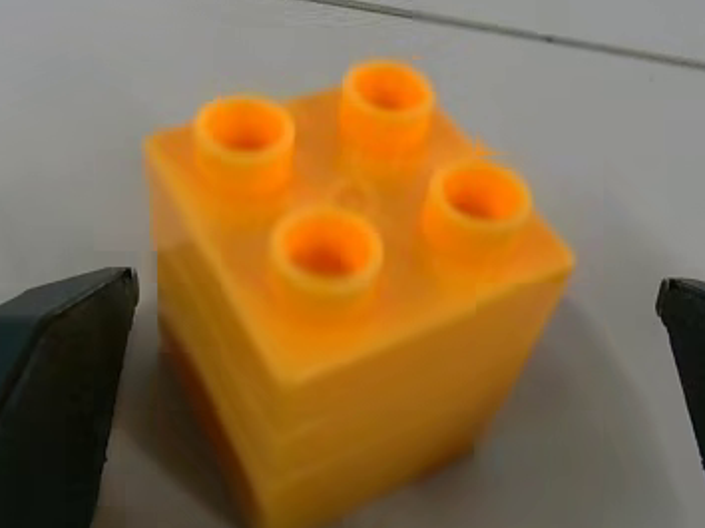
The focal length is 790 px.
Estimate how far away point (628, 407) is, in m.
0.111
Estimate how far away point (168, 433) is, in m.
0.104
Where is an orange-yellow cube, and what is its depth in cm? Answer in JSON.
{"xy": [353, 291], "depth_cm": 7.5}
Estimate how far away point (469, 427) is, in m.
0.103
